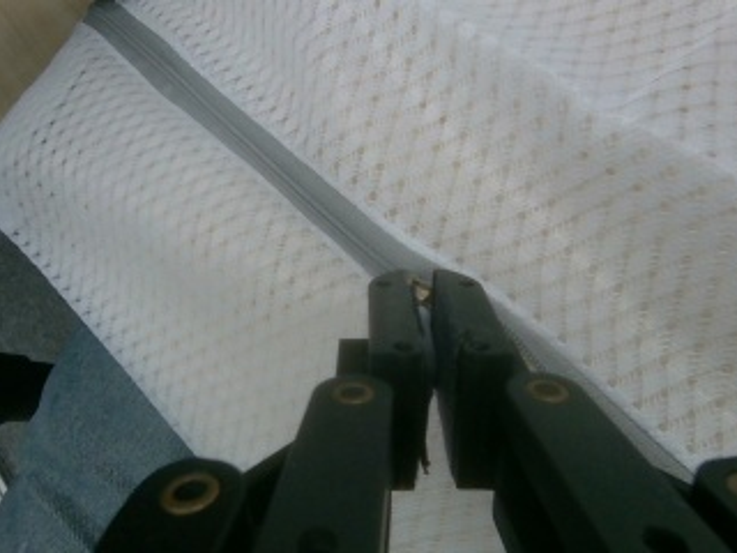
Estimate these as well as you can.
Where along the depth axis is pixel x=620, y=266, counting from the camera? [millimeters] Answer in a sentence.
Measured from the camera, pixel x=620, y=266 is 137 mm away.
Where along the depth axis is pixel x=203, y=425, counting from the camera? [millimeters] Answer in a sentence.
Measured from the camera, pixel x=203, y=425 is 169 mm away.
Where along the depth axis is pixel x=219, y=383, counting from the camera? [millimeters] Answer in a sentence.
Measured from the camera, pixel x=219, y=383 is 168 mm away.
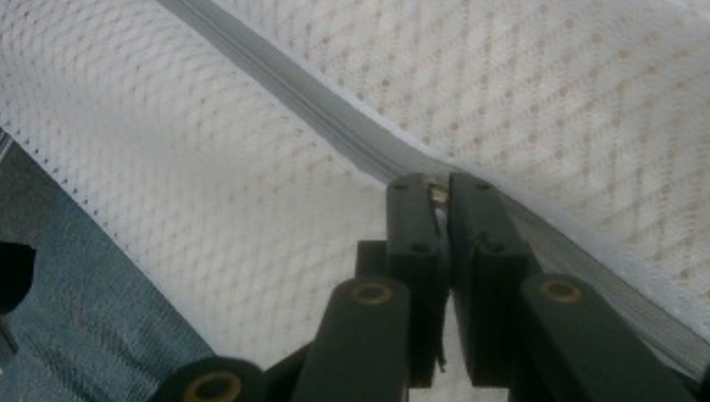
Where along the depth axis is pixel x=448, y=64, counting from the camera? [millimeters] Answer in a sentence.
Measured from the camera, pixel x=448, y=64 is 141 mm away.
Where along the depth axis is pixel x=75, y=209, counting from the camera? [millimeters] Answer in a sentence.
Measured from the camera, pixel x=75, y=209 is 251 mm away.
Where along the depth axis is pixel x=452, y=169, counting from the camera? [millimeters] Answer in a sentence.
Measured from the camera, pixel x=452, y=169 is 134 mm away.
